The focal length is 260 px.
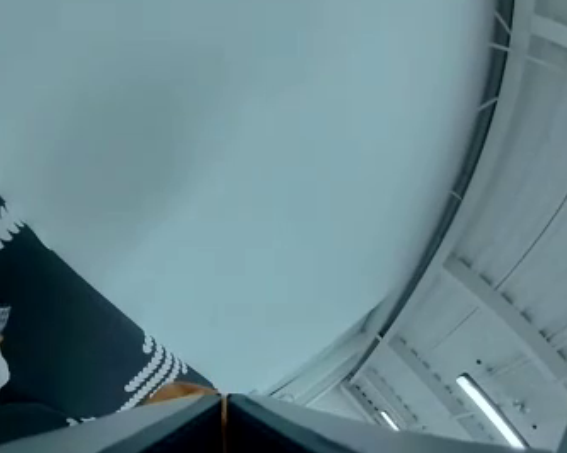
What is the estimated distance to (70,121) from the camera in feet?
0.95

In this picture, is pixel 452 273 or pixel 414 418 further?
pixel 414 418

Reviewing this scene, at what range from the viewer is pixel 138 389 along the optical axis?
540 mm

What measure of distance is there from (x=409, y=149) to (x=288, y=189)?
661 mm

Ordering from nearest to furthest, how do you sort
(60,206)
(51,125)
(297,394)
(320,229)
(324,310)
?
1. (51,125)
2. (60,206)
3. (320,229)
4. (324,310)
5. (297,394)

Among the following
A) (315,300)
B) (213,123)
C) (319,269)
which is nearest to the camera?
(213,123)

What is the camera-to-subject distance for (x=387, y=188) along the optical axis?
110.7cm

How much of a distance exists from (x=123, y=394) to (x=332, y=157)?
2.901 feet

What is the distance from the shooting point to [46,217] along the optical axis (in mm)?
314

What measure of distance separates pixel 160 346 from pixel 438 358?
3.60 m

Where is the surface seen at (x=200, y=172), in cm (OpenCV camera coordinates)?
(-16.1, -11.0, 49.4)

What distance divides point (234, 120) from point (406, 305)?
2946 millimetres

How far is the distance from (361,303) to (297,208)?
1362 mm

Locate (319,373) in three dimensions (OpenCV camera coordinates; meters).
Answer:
(0.561, 1.973, 3.193)

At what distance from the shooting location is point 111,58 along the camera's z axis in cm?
29.4

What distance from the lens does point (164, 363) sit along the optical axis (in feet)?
2.02

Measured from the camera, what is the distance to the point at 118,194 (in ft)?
1.29

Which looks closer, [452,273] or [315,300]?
[315,300]

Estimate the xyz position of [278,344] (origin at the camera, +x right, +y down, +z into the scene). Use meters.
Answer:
(-0.010, 0.627, 1.284)

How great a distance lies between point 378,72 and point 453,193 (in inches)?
57.78

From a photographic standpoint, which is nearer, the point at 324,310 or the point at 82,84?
the point at 82,84

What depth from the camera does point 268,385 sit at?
164.0 centimetres

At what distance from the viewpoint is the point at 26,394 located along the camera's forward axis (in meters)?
0.27
